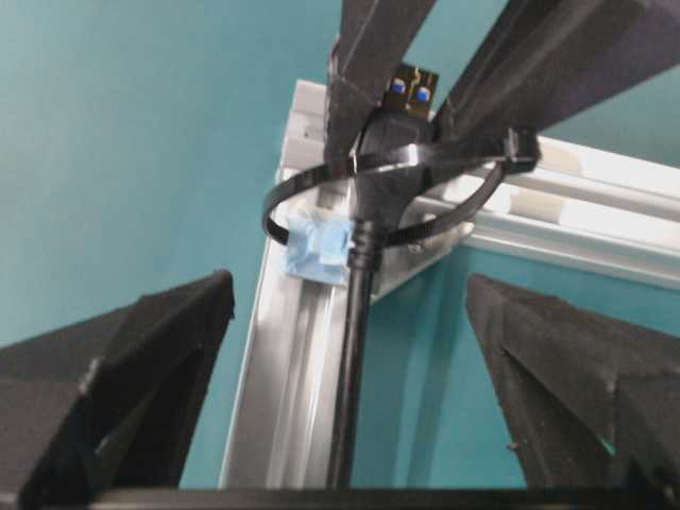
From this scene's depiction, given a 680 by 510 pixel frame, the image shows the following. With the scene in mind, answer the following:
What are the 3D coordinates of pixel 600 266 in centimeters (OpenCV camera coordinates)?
(8.3, 0.0, 21.7)

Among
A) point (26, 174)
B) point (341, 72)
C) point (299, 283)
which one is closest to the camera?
point (341, 72)

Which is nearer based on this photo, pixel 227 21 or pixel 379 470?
pixel 379 470

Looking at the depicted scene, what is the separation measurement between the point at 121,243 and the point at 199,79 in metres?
0.060

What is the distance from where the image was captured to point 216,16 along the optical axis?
23.1 cm

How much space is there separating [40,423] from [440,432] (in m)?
0.148

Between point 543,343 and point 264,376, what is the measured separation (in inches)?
3.37

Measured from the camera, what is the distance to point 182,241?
0.674ft

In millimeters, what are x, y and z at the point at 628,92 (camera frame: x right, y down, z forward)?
(106, -62, 251)

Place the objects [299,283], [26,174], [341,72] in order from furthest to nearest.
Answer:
[26,174] > [299,283] > [341,72]

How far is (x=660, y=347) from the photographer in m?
0.091

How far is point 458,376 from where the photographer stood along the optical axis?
0.207 meters

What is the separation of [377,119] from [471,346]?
0.093m

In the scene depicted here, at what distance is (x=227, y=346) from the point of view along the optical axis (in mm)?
198

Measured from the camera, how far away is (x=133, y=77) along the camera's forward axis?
21.9cm

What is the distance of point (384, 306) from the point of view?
0.689 feet

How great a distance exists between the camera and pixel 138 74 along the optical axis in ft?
0.720

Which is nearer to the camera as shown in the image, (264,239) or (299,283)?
(299,283)

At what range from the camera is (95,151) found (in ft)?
0.687

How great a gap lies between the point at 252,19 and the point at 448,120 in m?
0.119

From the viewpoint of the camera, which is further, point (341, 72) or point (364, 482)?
point (364, 482)

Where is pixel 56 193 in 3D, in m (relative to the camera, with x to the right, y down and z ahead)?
(-0.082, -0.021, 0.203)

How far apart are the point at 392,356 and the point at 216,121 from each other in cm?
9.2
